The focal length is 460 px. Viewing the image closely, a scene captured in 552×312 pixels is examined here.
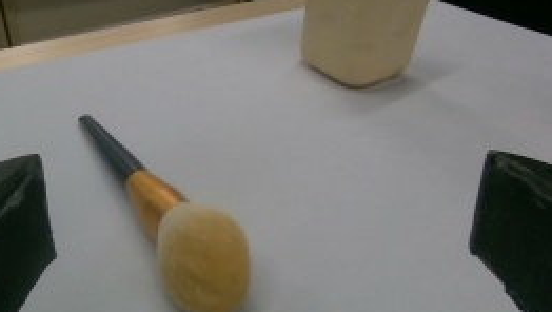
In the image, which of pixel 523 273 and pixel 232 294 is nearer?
pixel 523 273

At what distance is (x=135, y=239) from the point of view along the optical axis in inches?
9.39

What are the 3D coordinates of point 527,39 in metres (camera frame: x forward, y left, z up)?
(0.553, -0.282, 0.133)

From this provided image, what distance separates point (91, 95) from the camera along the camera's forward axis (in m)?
0.351

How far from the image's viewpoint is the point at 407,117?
1.245 feet

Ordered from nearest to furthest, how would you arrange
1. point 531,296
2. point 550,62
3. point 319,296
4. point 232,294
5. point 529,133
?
point 531,296
point 232,294
point 319,296
point 529,133
point 550,62

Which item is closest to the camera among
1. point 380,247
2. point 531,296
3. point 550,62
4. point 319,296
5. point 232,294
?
point 531,296

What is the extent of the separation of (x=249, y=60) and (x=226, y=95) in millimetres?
78

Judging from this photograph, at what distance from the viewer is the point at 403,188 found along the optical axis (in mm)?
303

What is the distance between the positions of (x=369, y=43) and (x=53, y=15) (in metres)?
1.351

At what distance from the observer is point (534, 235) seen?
0.082 m

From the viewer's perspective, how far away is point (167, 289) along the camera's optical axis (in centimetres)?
20.4

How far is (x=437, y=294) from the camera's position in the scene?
23.8cm

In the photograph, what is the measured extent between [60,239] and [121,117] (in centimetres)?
12.5

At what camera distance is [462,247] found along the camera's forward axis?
0.266m

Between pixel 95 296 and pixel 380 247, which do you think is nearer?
pixel 95 296

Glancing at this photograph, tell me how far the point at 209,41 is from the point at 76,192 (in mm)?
252

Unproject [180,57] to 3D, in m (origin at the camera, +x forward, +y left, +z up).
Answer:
(0.426, 0.092, 0.093)

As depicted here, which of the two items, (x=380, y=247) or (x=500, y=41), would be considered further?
(x=500, y=41)

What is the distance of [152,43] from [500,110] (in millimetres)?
320

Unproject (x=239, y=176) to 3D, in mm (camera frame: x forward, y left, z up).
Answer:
(292, 24, -13)

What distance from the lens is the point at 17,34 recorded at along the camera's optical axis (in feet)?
4.463

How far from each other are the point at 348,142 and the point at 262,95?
0.086 m
